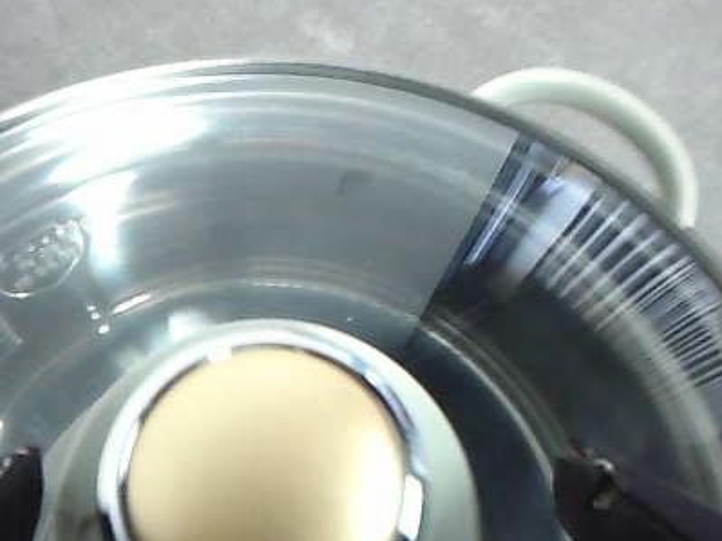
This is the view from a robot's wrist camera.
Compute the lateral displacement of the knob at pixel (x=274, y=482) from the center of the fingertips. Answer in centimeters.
0.4 left

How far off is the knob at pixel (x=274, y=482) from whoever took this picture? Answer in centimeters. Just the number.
12.1

